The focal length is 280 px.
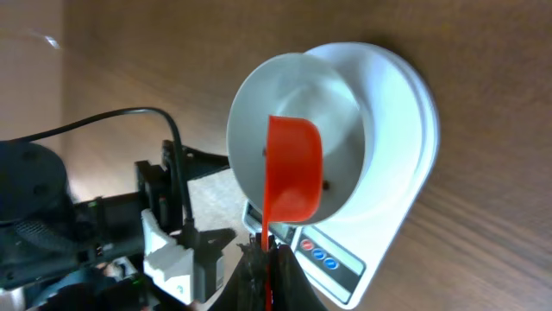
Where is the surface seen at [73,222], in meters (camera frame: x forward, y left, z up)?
(0.204, 0.147, -0.050)

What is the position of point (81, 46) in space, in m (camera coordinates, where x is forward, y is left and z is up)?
(0.662, 0.459, 0.259)

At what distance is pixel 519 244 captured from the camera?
188 mm

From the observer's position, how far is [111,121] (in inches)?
23.05

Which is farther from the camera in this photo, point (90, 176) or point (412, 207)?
point (90, 176)

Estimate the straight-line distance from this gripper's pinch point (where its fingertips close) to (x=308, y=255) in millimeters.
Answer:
197

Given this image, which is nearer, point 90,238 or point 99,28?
point 90,238

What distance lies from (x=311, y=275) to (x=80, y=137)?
2.329 feet

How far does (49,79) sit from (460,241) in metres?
0.98

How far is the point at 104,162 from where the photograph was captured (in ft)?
2.05

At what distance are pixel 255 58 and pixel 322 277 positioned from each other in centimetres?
24.5

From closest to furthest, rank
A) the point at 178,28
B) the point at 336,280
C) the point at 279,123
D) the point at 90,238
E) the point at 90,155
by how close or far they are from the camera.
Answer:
the point at 279,123 → the point at 90,238 → the point at 336,280 → the point at 178,28 → the point at 90,155

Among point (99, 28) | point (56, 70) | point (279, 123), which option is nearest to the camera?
point (279, 123)

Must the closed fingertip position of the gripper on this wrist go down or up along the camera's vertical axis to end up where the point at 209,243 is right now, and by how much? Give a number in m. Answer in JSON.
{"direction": "down", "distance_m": 0.036}

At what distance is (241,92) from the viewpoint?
0.22 m

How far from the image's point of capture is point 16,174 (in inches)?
6.66

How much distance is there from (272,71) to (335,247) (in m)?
0.16

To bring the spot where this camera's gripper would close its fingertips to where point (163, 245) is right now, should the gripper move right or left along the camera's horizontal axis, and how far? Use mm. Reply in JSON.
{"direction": "left", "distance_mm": 85}

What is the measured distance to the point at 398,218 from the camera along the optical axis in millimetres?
216

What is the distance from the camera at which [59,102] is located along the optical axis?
31.41 inches

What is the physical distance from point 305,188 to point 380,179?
99 mm

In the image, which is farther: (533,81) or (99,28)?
(99,28)

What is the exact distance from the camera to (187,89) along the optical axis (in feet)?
1.34

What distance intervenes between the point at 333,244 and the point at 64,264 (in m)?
0.22

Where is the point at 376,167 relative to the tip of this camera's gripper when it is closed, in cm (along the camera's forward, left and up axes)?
(11.2, -7.6, 2.6)

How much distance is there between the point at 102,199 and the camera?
0.25 metres

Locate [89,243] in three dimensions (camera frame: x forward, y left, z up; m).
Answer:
(0.224, 0.149, -0.071)
